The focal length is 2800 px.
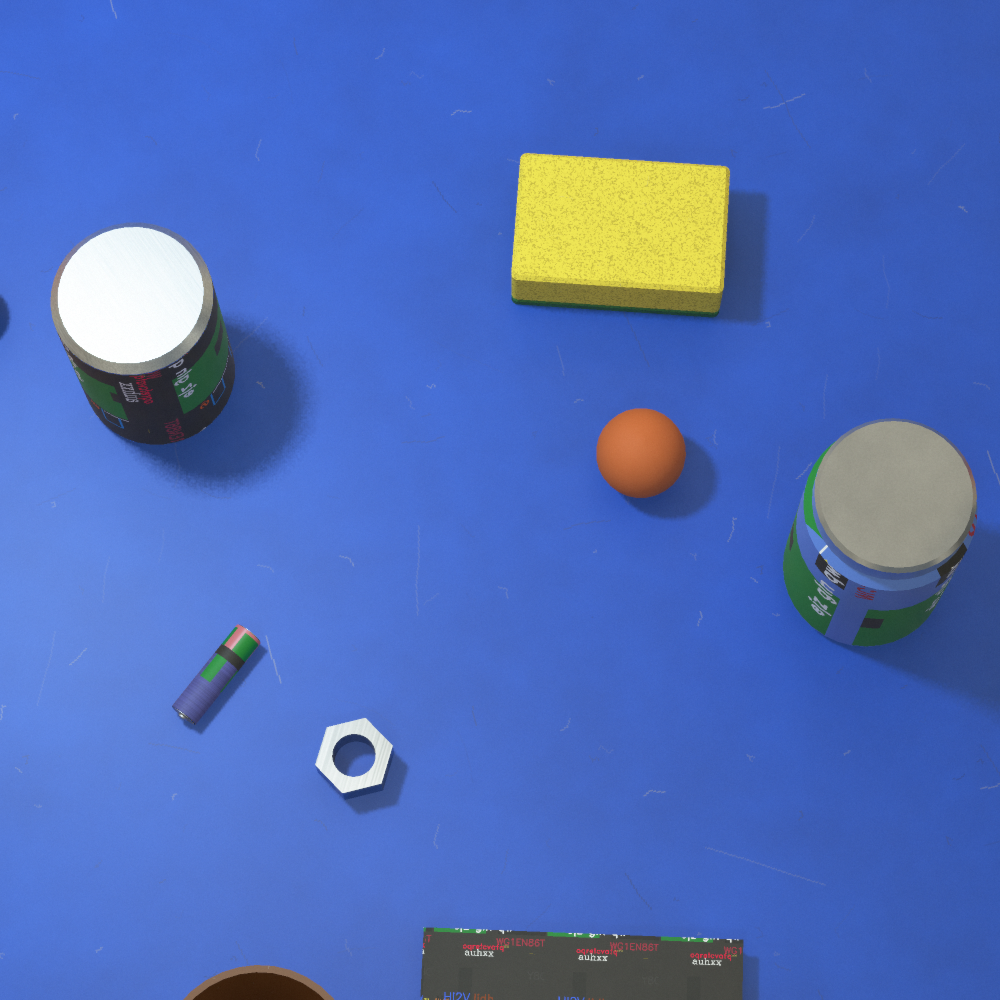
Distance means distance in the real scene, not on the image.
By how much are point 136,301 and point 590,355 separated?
23.6 cm

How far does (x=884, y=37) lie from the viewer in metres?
1.423

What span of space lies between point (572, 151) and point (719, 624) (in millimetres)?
254

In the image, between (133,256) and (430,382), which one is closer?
(133,256)

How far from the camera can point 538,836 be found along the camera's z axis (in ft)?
4.282

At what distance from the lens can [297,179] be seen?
1402 millimetres

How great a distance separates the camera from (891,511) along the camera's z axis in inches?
47.92

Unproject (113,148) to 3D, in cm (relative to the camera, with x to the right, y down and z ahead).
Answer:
(-19.4, -17.7, 140.8)

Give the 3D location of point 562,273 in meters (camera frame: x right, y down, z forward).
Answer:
(0.030, -0.109, 1.348)

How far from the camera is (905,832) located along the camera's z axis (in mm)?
1304

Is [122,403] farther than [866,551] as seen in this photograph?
Yes

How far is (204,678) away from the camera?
4.310 ft

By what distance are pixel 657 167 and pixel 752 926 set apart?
0.368 metres

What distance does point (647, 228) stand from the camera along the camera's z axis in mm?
1355

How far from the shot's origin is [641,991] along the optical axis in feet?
4.169

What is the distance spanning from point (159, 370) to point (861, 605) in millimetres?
333

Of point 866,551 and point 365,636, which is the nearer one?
point 866,551
